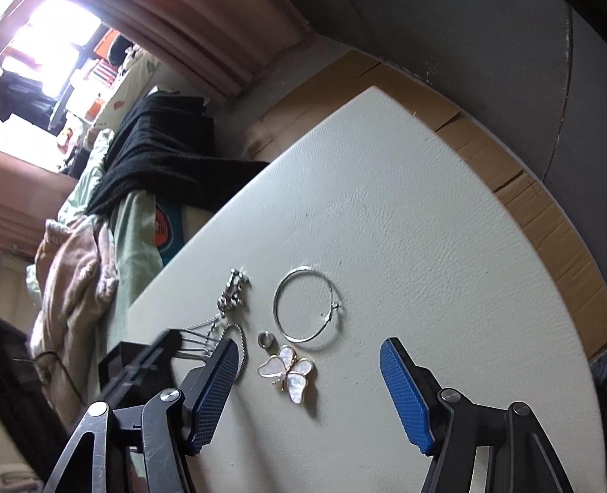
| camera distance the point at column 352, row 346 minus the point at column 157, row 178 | -44.2 cm |
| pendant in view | yes |
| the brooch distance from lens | 15.9 cm |
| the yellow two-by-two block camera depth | not found |
